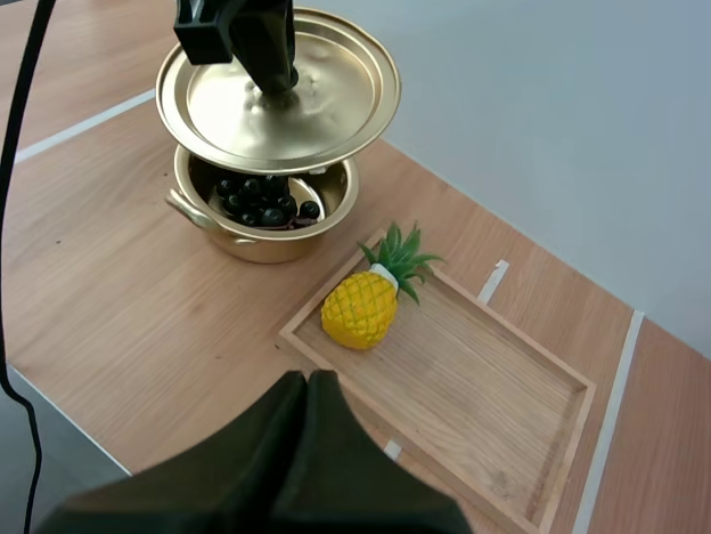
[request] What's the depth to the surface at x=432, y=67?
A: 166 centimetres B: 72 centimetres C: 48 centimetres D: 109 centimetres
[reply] C
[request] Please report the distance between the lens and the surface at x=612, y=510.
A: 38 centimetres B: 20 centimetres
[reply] A
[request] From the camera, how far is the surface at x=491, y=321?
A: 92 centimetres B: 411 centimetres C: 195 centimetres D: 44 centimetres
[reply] D
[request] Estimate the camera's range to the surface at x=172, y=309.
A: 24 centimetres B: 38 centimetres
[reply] B
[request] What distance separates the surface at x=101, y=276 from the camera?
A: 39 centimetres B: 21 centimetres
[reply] A
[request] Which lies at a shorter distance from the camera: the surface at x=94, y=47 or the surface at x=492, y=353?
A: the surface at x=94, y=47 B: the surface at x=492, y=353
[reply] B
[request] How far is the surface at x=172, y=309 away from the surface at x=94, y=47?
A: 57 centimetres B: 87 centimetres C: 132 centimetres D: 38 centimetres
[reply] D
